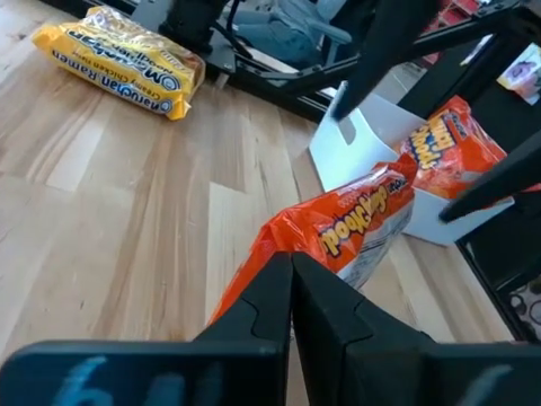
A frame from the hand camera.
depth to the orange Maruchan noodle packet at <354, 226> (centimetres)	13.9
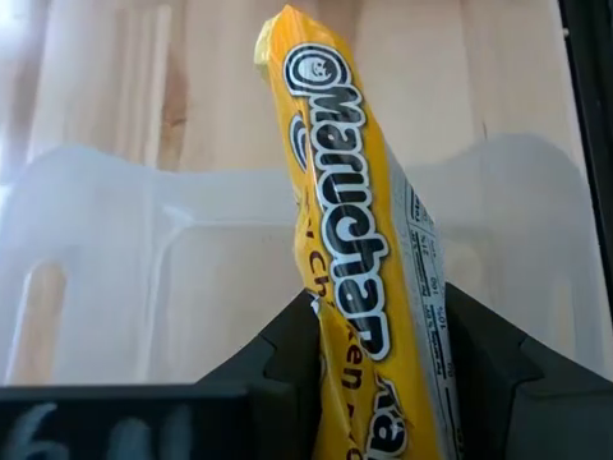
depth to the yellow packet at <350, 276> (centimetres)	8.1
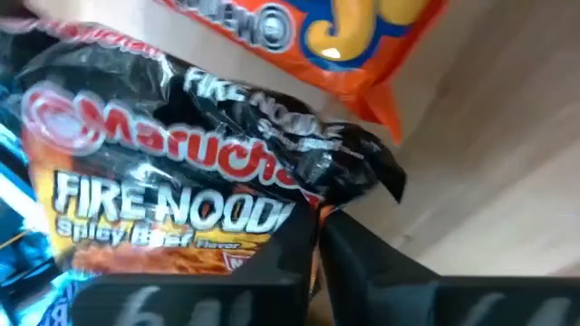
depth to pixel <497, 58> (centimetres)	7.9
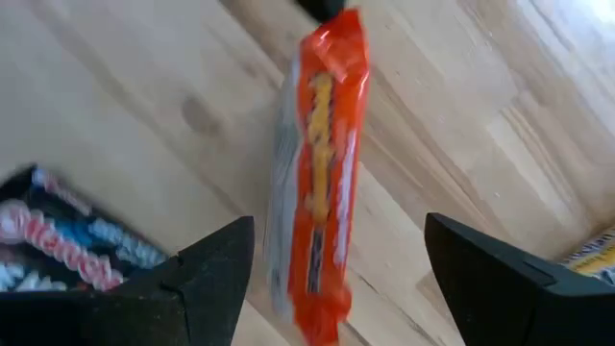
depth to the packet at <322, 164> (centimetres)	12.1
